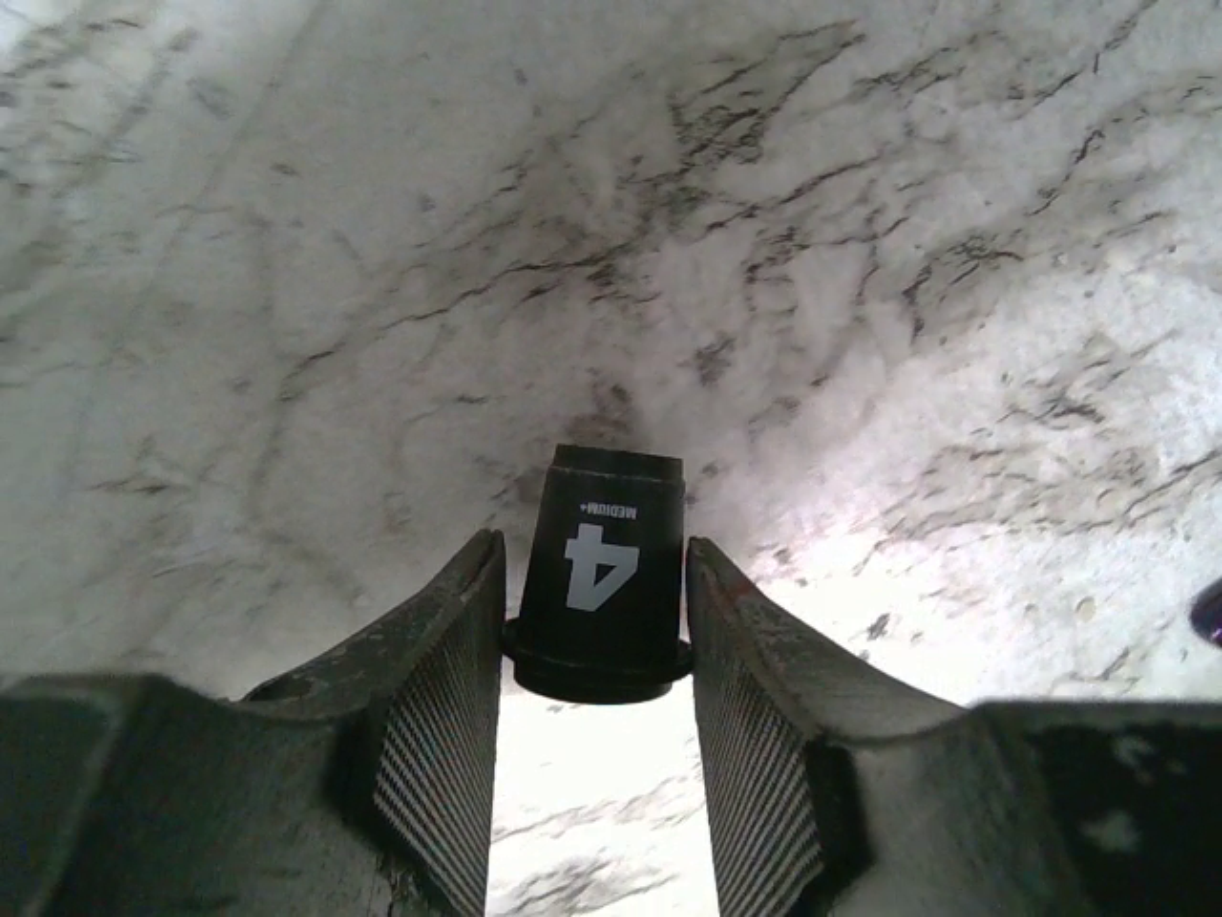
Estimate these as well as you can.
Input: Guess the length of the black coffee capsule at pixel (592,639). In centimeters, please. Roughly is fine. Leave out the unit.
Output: 4
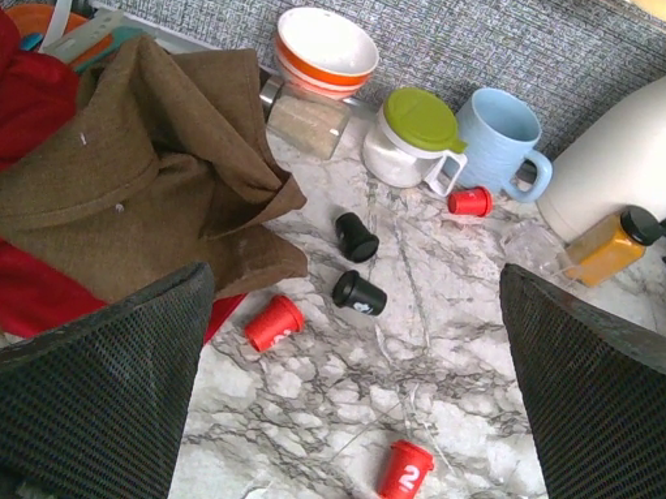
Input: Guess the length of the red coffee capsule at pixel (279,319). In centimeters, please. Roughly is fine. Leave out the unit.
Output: 4
